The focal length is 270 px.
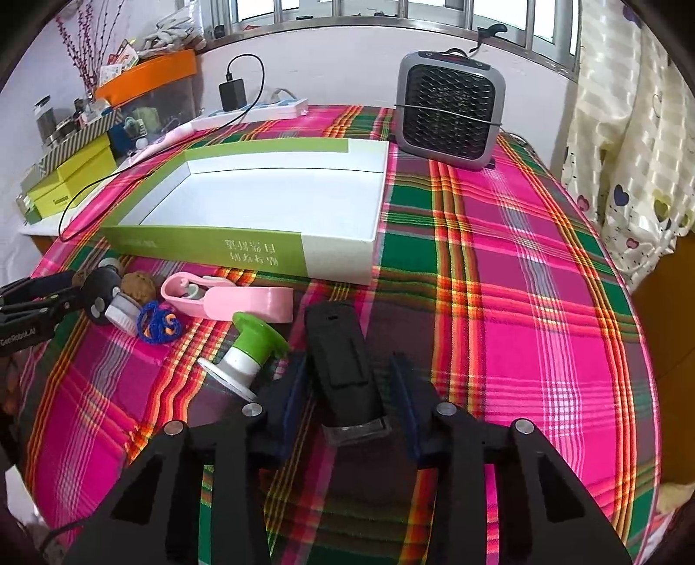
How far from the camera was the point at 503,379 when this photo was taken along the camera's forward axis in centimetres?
11.8

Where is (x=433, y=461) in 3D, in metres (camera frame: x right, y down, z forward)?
(0.026, 0.050, 0.065)

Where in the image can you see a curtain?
(630, 151)

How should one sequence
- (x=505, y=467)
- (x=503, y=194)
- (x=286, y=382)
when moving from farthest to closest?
(x=503, y=194) → (x=286, y=382) → (x=505, y=467)

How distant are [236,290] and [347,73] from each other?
1.876 feet

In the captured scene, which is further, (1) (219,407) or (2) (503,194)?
(2) (503,194)

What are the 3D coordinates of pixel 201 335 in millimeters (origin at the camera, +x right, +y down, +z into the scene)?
(-83, 26, 137)

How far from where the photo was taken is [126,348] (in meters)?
0.128

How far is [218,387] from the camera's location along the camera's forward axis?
0.387 feet

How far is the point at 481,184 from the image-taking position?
243mm

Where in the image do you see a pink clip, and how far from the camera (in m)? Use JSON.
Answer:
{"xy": [226, 299], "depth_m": 0.127}

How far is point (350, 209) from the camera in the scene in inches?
8.03

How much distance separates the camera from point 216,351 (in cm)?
13.1

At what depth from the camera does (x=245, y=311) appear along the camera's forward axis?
0.126 m

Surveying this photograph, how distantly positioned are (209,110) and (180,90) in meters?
0.125

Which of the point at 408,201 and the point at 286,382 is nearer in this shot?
the point at 286,382

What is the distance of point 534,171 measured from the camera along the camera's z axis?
0.295 metres

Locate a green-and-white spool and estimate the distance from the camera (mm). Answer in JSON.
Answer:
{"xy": [248, 352], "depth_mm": 107}

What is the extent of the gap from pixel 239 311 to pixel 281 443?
6.6 centimetres

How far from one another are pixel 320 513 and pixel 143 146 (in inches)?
28.71

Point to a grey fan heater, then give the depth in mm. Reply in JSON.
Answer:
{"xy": [452, 108], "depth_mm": 212}
